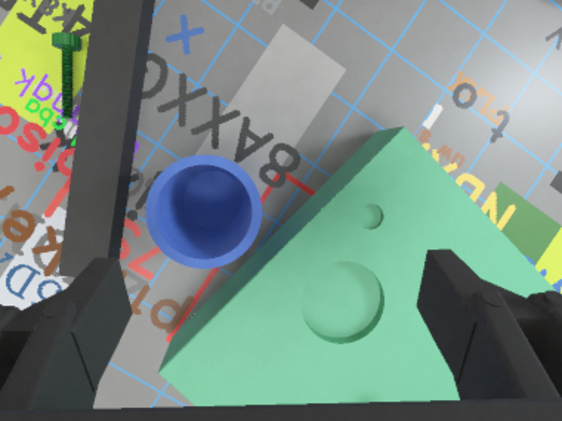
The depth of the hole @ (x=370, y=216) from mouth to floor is 0.3 cm.
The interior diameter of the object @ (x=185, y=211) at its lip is 4.3 cm.
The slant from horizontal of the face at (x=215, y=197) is 0 degrees.
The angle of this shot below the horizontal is 79 degrees.
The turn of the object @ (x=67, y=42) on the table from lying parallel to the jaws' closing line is 87 degrees.
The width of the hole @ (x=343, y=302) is 4.4 cm.
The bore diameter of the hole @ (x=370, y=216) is 1.3 cm.
